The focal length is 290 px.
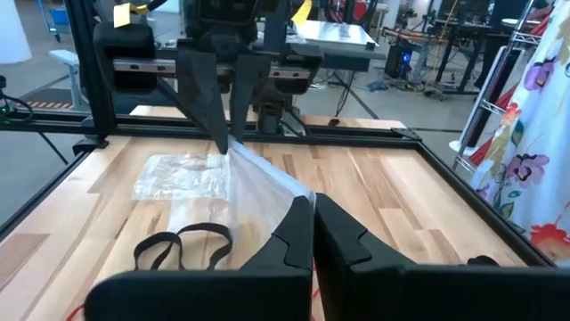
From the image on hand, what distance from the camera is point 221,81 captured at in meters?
0.263

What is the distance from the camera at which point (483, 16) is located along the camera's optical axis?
3694mm

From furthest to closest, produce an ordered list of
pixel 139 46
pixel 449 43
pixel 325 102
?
1. pixel 449 43
2. pixel 325 102
3. pixel 139 46

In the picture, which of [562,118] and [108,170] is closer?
[108,170]

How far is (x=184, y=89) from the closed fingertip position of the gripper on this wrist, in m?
0.178

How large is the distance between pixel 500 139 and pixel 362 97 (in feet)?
8.115

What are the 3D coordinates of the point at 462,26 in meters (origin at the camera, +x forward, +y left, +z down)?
(3.690, -2.319, -1.727)

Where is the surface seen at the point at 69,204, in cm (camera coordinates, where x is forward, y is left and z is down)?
(44.0, 32.7, 6.8)

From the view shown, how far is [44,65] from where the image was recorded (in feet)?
11.498

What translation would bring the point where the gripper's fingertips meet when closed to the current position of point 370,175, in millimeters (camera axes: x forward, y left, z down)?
(484, -169, 11)

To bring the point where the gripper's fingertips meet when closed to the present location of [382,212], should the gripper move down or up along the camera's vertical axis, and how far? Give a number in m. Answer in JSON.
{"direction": "down", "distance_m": 0.070}

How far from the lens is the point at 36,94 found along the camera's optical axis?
282.5cm

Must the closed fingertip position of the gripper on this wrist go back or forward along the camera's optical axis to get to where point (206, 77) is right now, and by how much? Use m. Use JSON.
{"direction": "forward", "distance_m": 0.117}

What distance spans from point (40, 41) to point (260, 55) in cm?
524.5

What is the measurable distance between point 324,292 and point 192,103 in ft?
0.657

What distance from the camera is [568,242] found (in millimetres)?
1070

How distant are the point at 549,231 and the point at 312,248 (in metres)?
1.518

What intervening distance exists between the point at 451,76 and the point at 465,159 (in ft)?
10.660

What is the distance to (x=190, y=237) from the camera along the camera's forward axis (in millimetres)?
406

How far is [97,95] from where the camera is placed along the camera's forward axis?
594 millimetres

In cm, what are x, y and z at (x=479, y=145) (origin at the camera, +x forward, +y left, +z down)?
(164.9, -113.2, -8.5)

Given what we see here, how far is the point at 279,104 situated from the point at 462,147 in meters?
1.572

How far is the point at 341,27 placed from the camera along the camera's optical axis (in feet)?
4.211

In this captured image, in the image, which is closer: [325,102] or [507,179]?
[507,179]

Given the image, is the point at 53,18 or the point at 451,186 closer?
the point at 451,186

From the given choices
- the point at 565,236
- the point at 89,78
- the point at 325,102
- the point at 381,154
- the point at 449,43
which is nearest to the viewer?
the point at 89,78

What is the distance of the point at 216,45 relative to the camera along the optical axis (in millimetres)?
238
